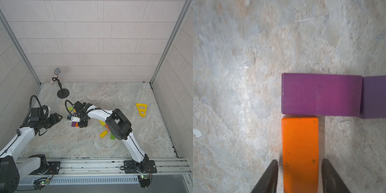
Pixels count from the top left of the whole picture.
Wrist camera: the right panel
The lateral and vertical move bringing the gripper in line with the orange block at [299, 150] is 0.0 centimeters left and 2.1 centimeters up.
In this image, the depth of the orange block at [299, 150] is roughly 8.2 centimeters.
